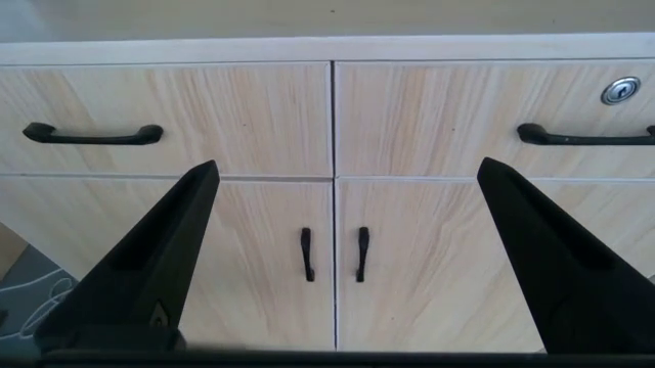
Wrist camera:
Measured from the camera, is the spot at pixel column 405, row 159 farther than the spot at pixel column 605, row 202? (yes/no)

No

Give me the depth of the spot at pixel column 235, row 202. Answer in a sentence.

The range from the camera to the spot at pixel column 235, row 202 is 38.0 centimeters.

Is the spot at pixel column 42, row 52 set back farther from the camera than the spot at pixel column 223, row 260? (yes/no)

No

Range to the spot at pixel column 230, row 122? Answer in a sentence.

Relative to the camera, the spot at pixel column 230, row 122 sits at a depth of 28.4 centimeters.

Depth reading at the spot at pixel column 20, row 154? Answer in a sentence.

Seen from the camera, the spot at pixel column 20, row 154 lies at a depth of 31.7 centimeters.

